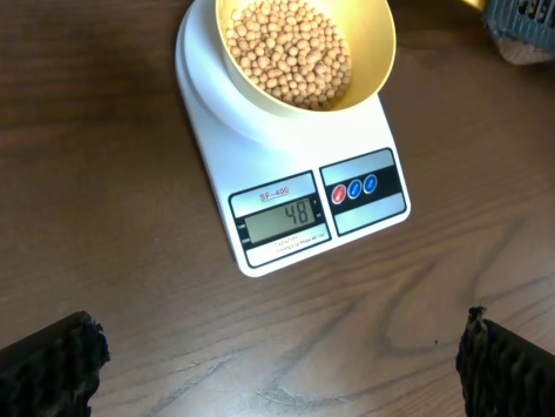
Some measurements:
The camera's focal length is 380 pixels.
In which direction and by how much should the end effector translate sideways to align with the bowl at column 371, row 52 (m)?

Right 0.061 m

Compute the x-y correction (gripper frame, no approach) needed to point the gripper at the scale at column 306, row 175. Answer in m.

Right 0.016 m and down 0.033 m

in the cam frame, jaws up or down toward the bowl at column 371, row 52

Up

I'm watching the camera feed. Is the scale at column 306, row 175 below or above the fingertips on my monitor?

Above

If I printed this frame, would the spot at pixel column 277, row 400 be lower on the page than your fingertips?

Yes

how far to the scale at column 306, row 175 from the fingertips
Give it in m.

Approx. 0.199 m

